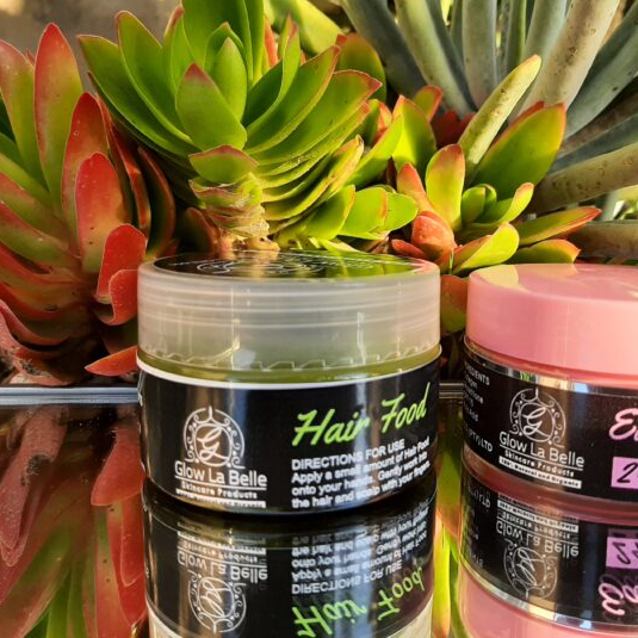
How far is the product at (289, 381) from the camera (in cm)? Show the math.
Edges: (138, 377), (439, 377)
Real size ≈ 7.5 cm
Size in pixels = 439 - 138 = 301 px
Focal length ≈ 690 px
Depth = focal length · real size / size in pixels = 690 · 7.5 / 301 = 17.2 cm
